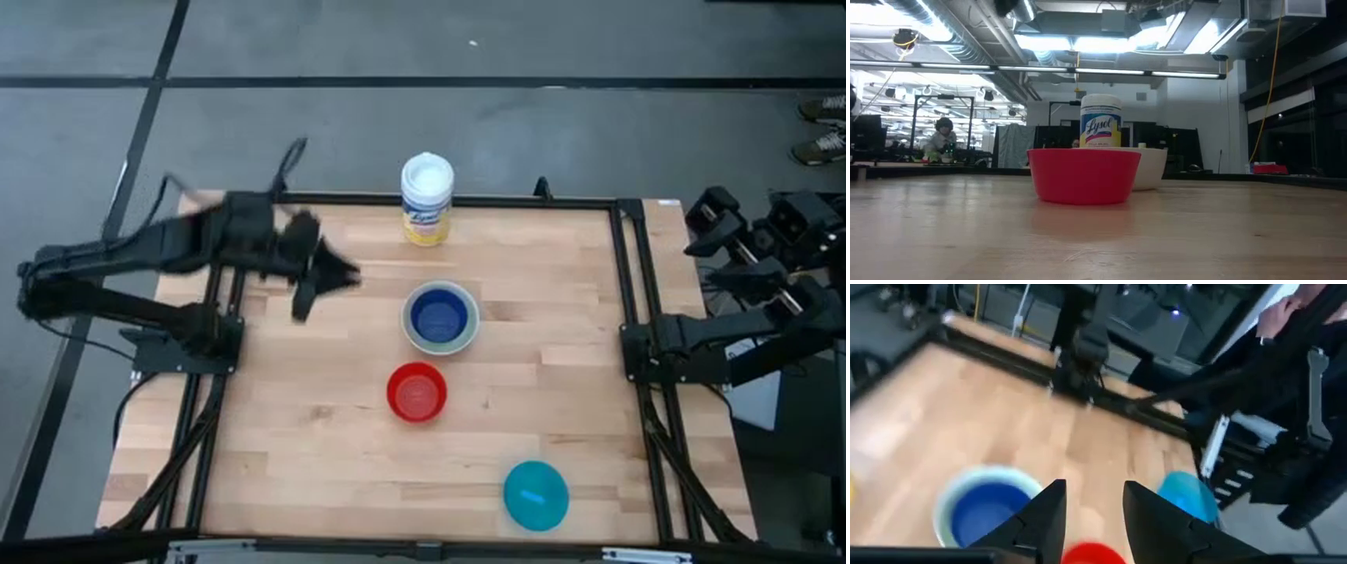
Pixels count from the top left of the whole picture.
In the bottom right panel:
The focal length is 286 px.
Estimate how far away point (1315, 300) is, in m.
0.528
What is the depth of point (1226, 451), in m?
0.808
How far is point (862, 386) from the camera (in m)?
0.510
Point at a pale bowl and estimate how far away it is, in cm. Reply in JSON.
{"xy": [951, 512], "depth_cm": 38.4}
